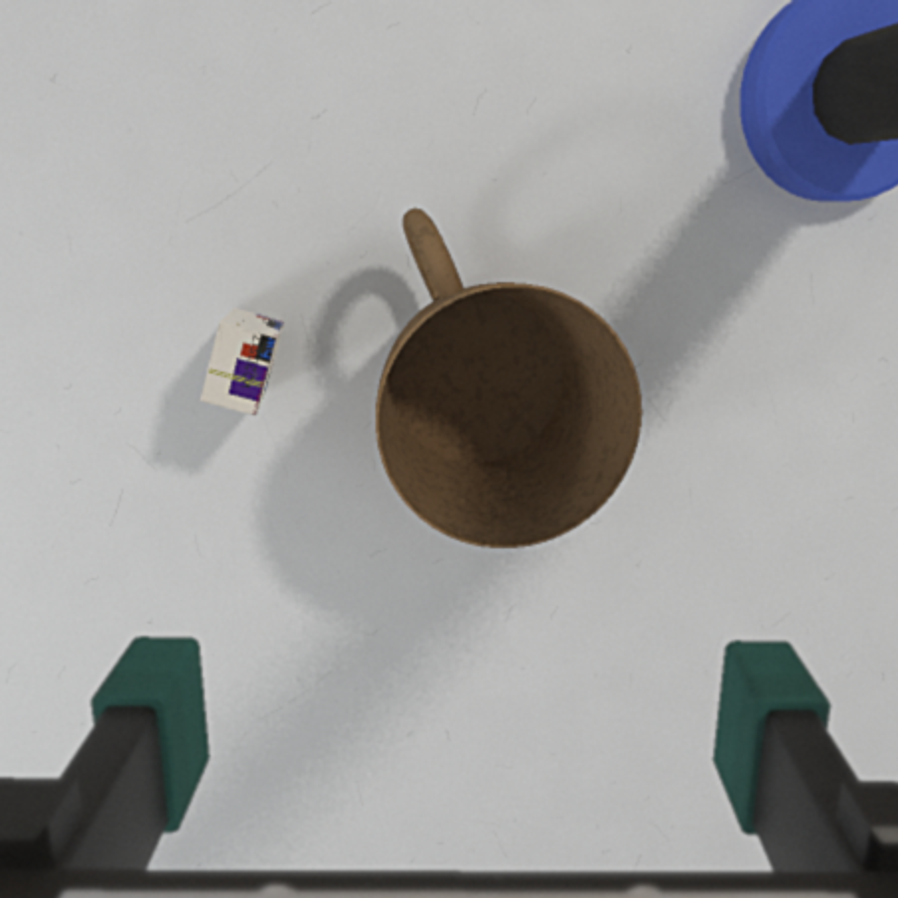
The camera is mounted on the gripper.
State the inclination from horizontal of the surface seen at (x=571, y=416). 82 degrees
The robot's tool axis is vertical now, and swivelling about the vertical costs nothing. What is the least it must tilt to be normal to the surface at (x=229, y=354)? 0 degrees
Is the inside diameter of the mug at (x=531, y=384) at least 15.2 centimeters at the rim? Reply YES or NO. NO
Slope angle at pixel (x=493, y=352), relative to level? 0 degrees
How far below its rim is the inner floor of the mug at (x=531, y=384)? 8.7 centimeters
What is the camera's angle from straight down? 15 degrees
